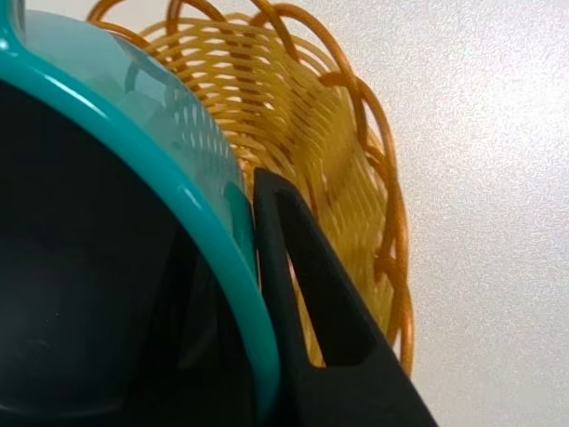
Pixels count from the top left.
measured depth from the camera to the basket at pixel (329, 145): 181 millimeters
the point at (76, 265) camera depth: 106 millimeters
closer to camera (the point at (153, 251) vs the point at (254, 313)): the point at (254, 313)
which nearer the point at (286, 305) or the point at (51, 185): the point at (286, 305)
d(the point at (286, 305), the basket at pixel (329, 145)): 118 millimeters
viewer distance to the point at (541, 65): 206 millimeters
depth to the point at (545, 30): 207 millimeters
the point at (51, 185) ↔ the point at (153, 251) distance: 22 millimeters
